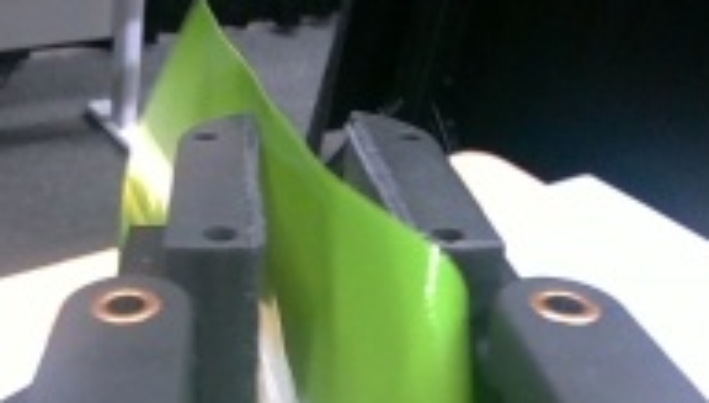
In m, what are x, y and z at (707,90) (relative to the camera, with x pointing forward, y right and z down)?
(1.037, 0.422, -0.135)

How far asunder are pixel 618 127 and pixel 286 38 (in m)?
1.712

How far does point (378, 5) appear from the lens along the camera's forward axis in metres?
1.498

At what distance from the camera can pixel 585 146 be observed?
1.237 meters

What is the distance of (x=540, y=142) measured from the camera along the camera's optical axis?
132.8 centimetres

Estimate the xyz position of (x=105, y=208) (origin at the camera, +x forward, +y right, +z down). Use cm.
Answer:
(161.9, -52.1, 1.5)

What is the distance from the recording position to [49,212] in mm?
1568

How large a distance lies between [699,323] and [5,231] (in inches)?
52.53

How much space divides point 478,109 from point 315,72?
1.090m

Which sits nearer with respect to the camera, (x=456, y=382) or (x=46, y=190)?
(x=456, y=382)

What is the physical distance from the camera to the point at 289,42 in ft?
8.763

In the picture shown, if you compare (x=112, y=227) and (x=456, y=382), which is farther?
(x=112, y=227)

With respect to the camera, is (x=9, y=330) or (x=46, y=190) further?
(x=46, y=190)

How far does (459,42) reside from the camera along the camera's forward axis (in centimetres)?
146.8

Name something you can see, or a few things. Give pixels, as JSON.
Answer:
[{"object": "pouch", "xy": [352, 319]}]

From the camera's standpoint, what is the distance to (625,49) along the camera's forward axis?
1.152m

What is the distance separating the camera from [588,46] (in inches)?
48.05

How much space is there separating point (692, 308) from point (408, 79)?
44.01 inches
